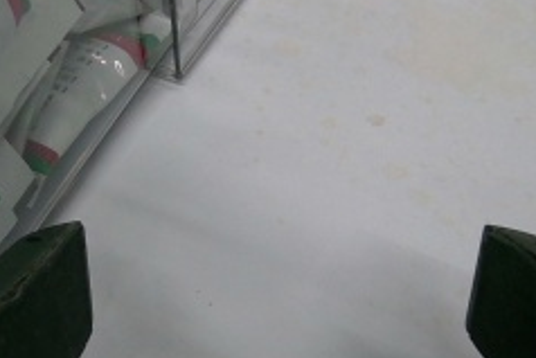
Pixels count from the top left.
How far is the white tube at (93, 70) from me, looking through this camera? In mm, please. 139 mm
